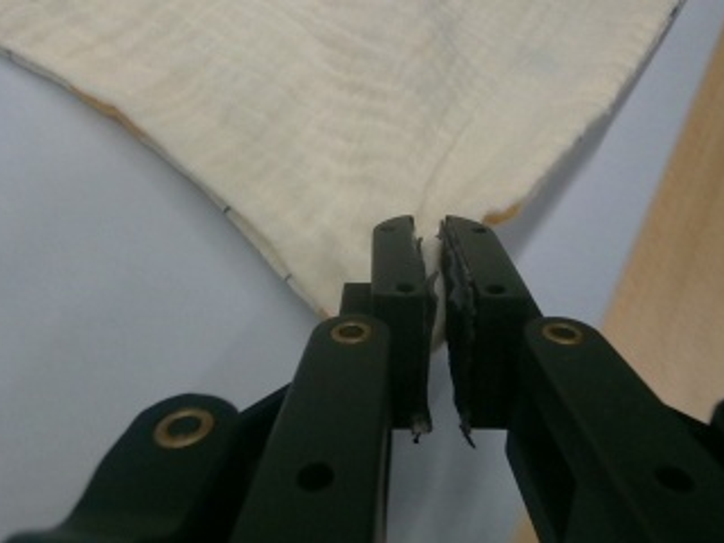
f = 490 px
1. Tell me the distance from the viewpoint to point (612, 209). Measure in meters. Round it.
0.15 meters
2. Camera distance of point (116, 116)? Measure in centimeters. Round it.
14 centimeters
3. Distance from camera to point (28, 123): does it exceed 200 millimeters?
No
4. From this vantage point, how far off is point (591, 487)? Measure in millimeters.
54 millimeters
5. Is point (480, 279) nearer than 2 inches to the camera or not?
No
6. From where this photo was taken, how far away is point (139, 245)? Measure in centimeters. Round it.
13 centimeters
